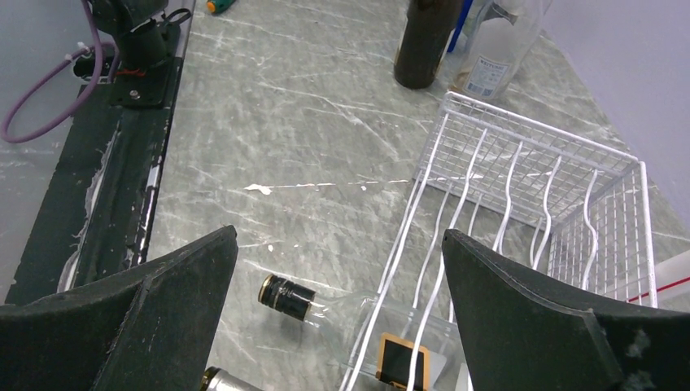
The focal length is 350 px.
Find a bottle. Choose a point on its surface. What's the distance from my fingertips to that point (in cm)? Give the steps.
Where the fingertips would meet: at (337, 238), depth ≈ 14.9 cm
Bottle: at (420, 59), depth ≈ 53.8 cm
Forward = object depth - fingertip depth = 53.8 - 14.9 = 38.9 cm
Right of the fingertips ≈ 11.1 cm
Down from the fingertips ≈ -22.4 cm
Total distance = sqrt(forward^2 + right^2 + down^2) = sqrt(38.9^2 + 11.1^2 + (-22.4)^2) = 46.2 cm
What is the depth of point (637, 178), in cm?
33.8
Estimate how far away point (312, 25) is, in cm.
65.4
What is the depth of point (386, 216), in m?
0.45
